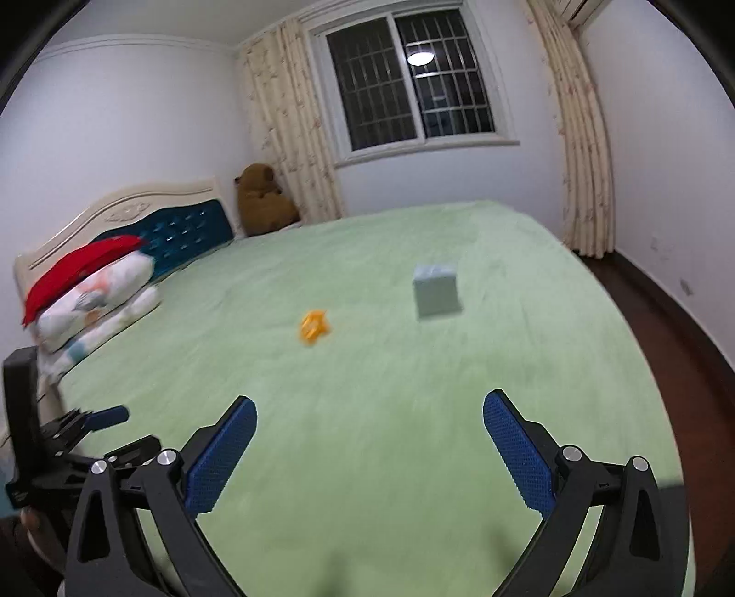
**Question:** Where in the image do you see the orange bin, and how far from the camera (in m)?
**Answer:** I can't tell, because I don't see any orange bin.

**Question:** Give a pixel on the brown teddy bear, and its distance along the optical axis in m.
**Answer:** (264, 200), 2.135 m

**Question:** Point to the pale blue box.
**Answer:** (436, 289)

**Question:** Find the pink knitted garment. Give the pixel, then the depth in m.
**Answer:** There isn't a pink knitted garment in this view.

